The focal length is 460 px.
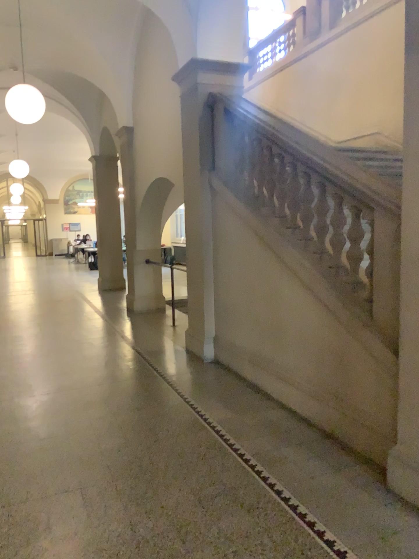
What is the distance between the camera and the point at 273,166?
413cm

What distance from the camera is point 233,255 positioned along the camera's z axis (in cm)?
475

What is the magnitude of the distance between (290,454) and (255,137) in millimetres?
2813

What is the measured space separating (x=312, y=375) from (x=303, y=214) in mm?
1283

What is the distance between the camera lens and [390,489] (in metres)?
2.59

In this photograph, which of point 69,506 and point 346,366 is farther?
point 346,366

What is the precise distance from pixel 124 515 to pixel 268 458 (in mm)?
1016

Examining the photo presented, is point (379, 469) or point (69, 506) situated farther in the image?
point (379, 469)

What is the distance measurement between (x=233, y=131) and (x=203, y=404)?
106 inches

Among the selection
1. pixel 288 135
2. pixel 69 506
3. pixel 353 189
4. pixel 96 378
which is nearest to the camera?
pixel 69 506

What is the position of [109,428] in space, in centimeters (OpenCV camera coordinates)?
(-77, 120, 358)

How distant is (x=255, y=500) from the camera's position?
103 inches

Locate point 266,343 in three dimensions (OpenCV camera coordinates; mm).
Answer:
(523, 629, 4191)

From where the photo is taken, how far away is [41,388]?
448cm

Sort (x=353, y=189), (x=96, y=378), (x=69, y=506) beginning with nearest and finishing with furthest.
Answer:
1. (x=69, y=506)
2. (x=353, y=189)
3. (x=96, y=378)

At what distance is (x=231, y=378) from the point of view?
477cm

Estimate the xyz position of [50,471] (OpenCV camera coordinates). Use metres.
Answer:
(-1.01, 1.26, 2.95)

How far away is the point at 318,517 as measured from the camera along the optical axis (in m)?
2.43

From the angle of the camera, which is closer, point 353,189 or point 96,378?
point 353,189

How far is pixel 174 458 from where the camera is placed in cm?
309

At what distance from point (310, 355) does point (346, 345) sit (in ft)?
1.57

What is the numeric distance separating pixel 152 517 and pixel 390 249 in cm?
202

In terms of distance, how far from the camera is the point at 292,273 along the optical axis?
3701mm
